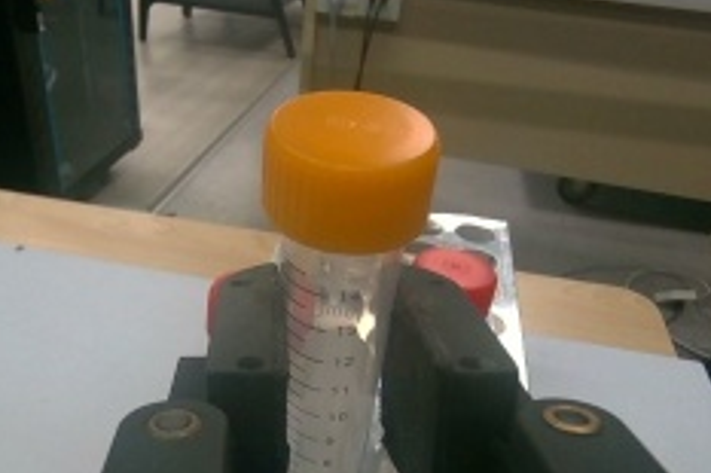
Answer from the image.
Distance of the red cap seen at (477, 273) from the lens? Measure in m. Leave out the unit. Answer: 0.162
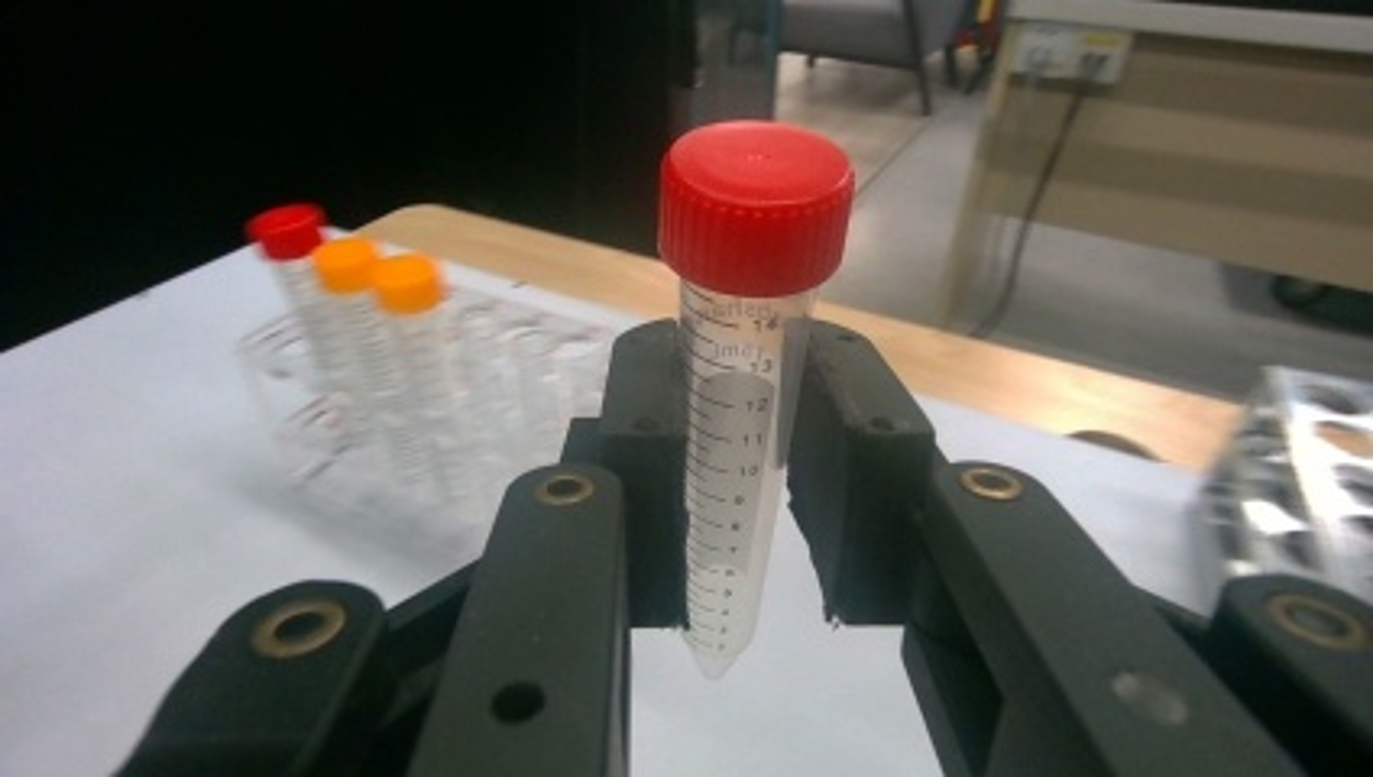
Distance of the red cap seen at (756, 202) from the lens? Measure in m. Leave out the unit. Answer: 0.065
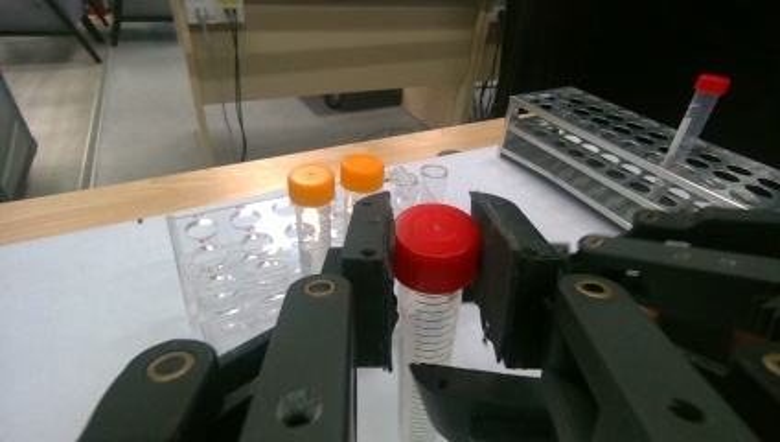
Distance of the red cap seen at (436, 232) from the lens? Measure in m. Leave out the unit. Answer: 0.099
